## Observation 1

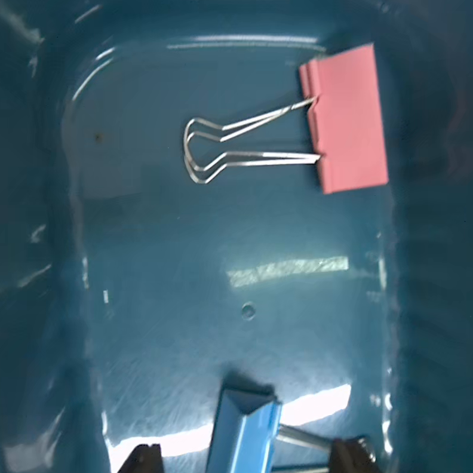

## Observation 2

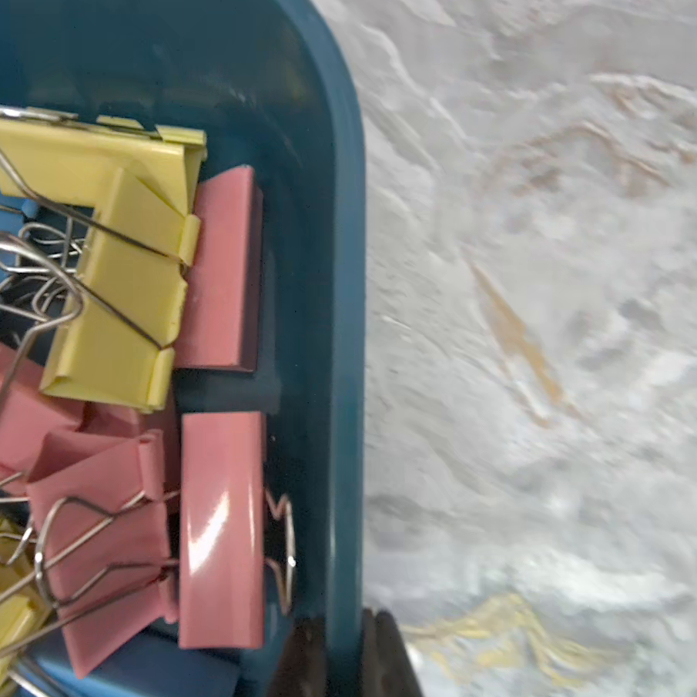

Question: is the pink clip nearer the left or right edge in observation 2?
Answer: left

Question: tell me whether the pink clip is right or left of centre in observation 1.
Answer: right

